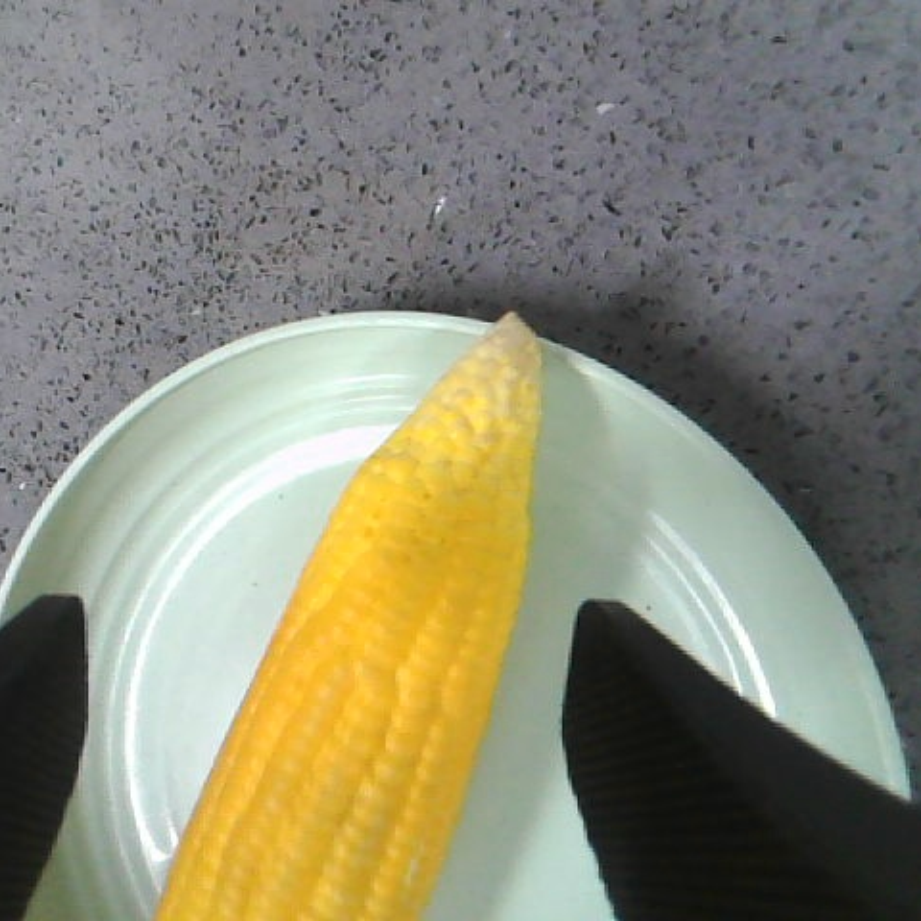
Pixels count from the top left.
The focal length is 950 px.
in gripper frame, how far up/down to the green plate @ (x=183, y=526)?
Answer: 2.9 centimetres down
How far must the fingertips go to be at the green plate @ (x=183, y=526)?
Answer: 11.0 centimetres
